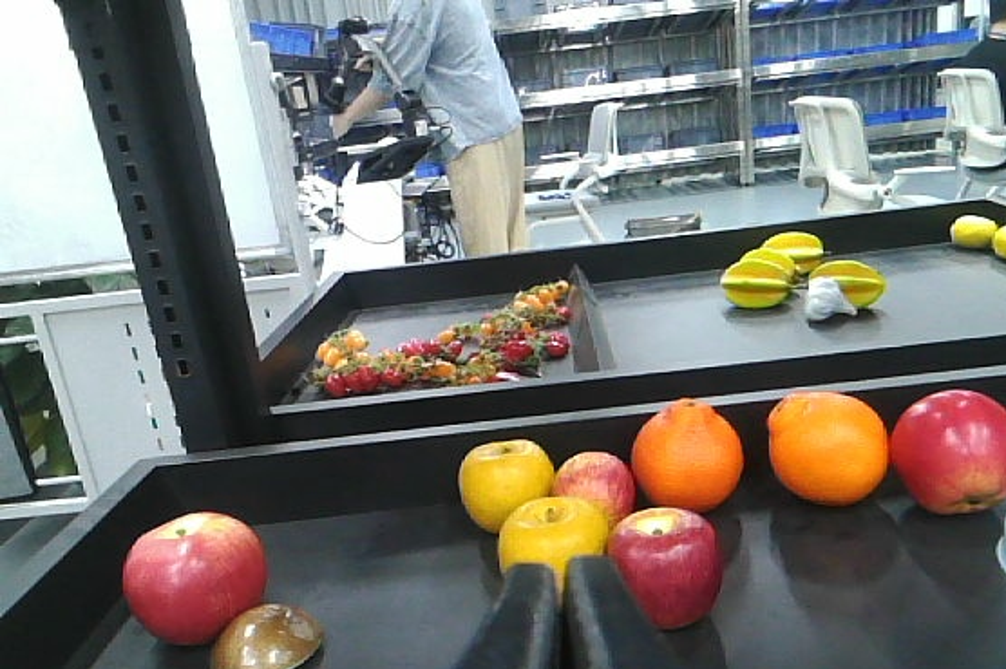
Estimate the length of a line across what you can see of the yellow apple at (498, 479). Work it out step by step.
True span ~ 8.1 cm
Edges: (464, 505), (541, 448)
Apparent span = sqrt((541 - 464)**2 + (505 - 448)**2) = 96 px
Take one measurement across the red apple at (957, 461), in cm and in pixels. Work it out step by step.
True span ~ 9.6 cm
Edges: (957, 389), (957, 512)
Apparent span = 512 - 389 = 123 px
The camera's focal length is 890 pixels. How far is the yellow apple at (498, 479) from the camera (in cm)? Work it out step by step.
Distance = focal length * true span / apparent span = 890 * 8.1 / 96 = 75.1 cm
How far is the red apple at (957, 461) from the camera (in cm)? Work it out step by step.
Distance = focal length * true span / apparent span = 890 * 9.6 / 123 = 69.5 cm
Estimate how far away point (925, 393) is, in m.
0.812
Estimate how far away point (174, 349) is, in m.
0.821
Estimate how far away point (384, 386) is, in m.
1.168
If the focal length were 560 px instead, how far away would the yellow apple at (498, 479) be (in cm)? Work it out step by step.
Distance = focal length * true span / apparent span = 560 * 8.1 / 96 = 47.2 cm
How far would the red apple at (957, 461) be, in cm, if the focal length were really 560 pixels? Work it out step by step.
Distance = focal length * true span / apparent span = 560 * 9.6 / 123 = 43.7 cm
